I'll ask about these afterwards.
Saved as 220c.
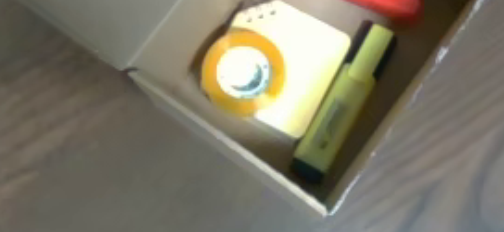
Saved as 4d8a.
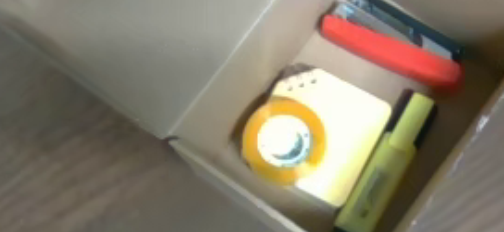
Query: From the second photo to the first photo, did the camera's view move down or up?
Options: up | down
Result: down
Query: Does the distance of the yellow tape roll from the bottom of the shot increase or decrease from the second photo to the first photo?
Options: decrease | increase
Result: increase
